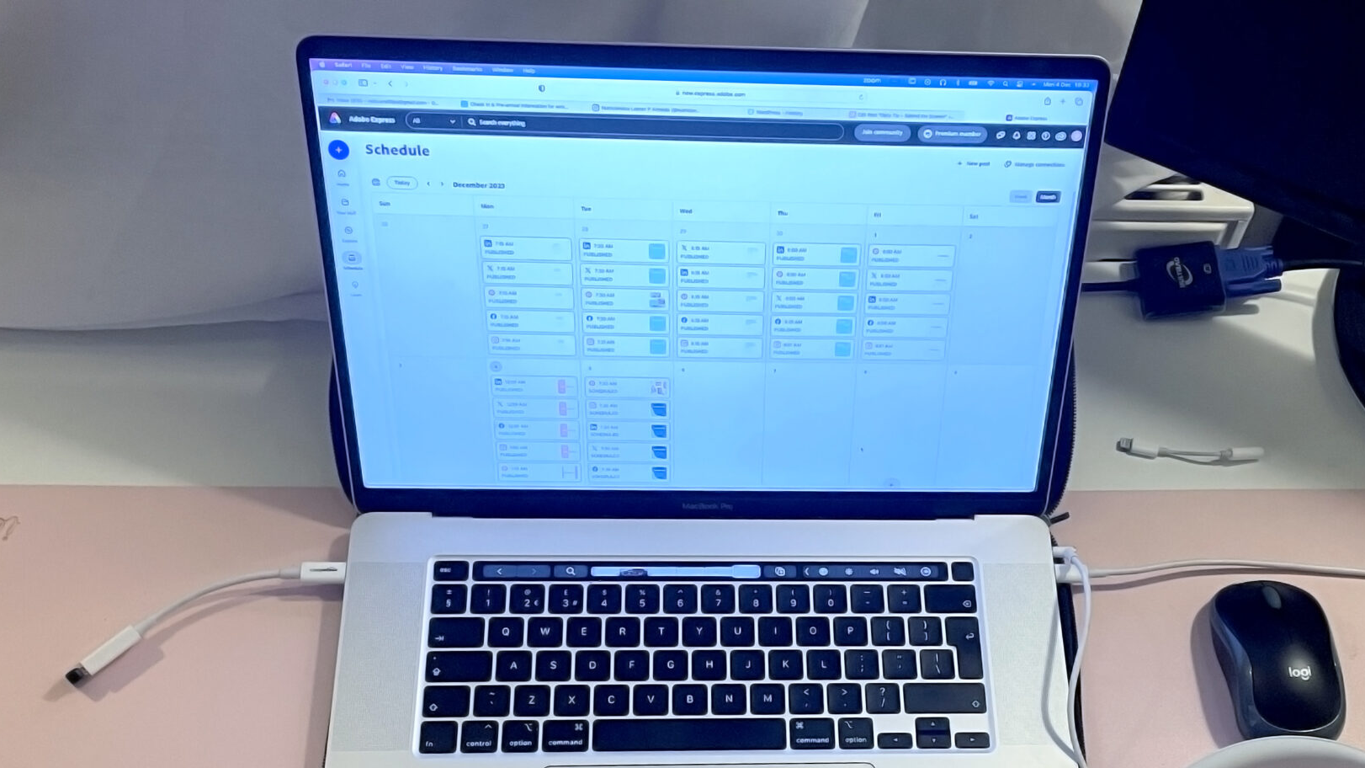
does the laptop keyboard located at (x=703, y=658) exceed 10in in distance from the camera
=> yes
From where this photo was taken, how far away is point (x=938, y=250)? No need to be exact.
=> 73cm
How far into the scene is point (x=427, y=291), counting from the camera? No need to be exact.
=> 73cm
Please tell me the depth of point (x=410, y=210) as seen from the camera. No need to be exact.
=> 71cm
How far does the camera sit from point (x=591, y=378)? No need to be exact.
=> 76cm
